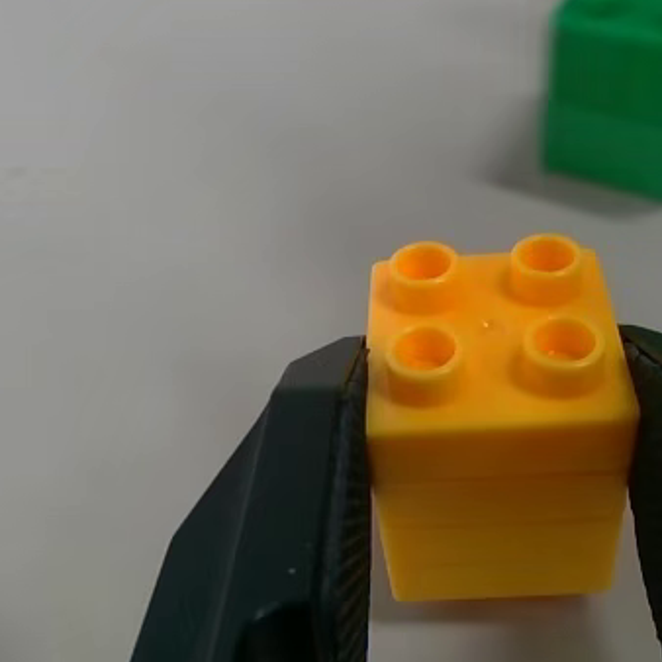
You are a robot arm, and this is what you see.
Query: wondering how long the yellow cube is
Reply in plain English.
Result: 45 millimeters.
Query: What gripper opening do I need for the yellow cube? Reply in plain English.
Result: My estimate is 29 millimeters.
